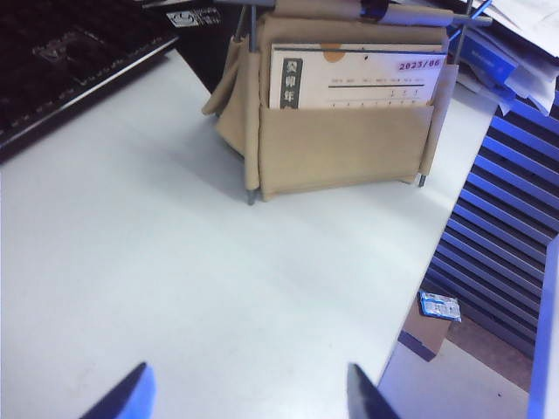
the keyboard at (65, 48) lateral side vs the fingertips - left
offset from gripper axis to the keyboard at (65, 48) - 19.7 cm left and 3.3 cm up
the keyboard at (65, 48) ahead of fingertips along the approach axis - 32.3 cm
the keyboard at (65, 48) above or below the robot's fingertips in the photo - above
